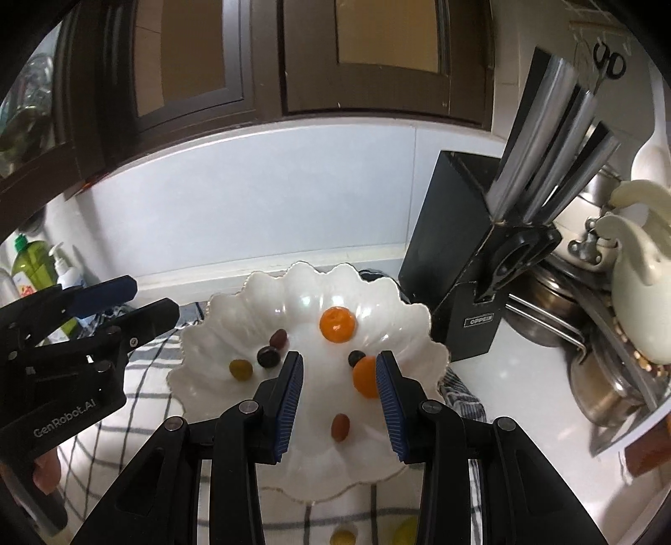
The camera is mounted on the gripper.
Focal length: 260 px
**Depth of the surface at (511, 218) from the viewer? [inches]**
I'd estimate 6.4 in.

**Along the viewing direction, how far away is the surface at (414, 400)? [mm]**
83 mm from the camera.

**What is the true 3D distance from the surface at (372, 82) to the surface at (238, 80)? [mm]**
It's about 230 mm.

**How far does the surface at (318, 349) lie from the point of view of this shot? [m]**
0.315 m or so.

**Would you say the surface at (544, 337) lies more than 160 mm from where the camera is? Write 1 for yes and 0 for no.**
1

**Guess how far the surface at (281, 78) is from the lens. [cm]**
It's about 27.4 cm away.

